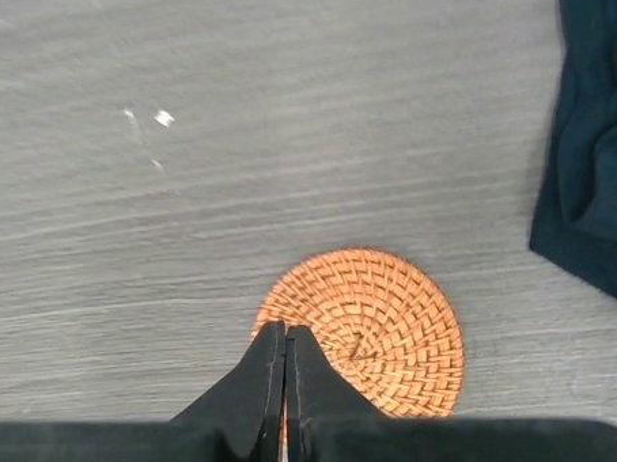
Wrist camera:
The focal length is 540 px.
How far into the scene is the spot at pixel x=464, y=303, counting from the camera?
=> about 0.243 m
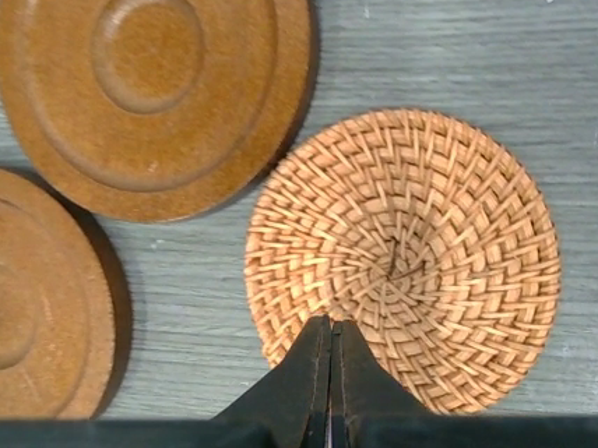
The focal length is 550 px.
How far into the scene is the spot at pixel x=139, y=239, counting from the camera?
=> about 0.196 m
